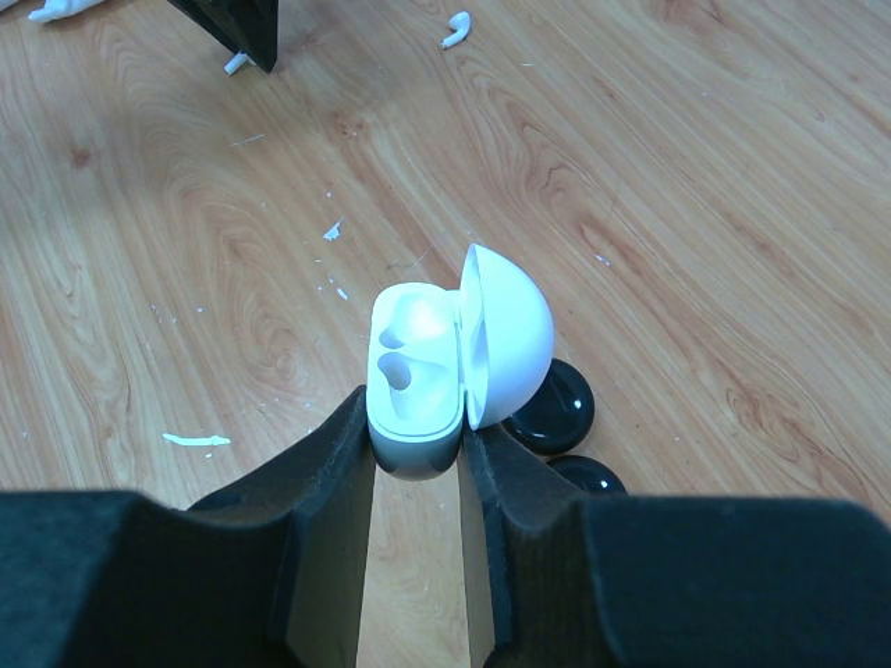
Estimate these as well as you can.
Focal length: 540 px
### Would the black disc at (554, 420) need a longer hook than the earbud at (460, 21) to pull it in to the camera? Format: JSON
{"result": "no"}

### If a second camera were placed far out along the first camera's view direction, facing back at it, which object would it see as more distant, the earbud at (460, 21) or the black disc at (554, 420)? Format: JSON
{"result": "the black disc"}

